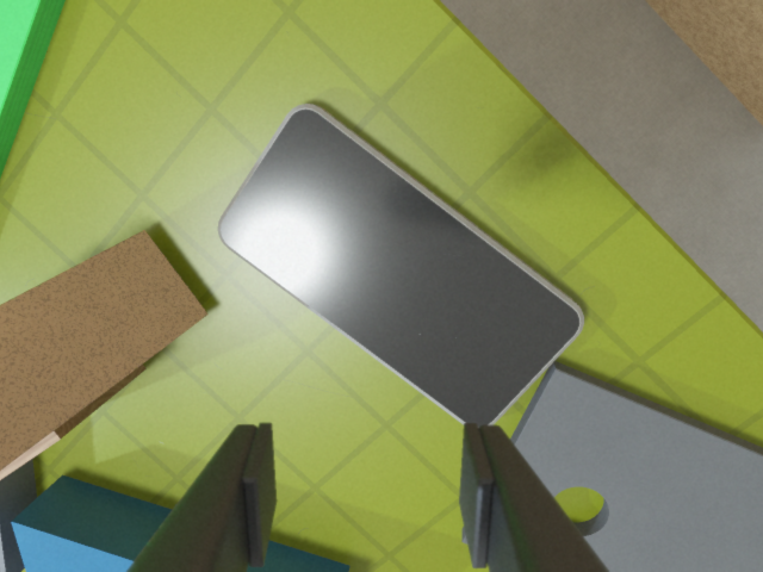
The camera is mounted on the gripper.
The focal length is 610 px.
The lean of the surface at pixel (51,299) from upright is 22 deg.
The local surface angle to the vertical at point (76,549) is 72 deg.
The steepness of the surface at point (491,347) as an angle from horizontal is 0 deg.
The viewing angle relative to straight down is 17 deg.
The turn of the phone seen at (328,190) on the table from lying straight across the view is 37 deg.
